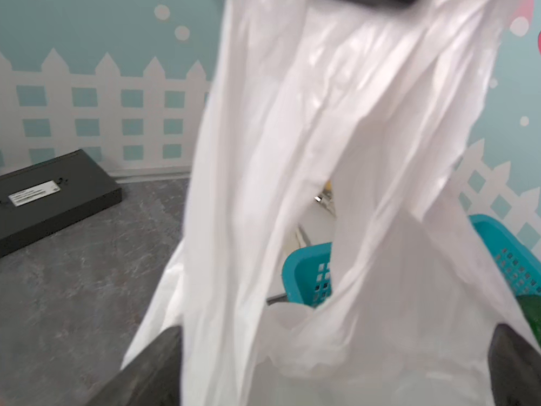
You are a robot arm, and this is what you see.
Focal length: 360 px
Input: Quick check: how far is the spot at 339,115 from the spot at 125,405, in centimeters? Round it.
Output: They're about 6 cm apart.
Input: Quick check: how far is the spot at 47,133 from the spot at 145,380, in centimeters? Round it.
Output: They're about 62 cm apart.
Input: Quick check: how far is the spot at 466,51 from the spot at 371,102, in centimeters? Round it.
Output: They're about 2 cm apart.
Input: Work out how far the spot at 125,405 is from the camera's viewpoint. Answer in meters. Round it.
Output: Looks like 0.08 m.
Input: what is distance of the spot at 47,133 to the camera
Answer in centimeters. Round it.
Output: Somewhere near 60 cm.
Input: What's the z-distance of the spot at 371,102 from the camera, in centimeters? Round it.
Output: Looks like 6 cm.
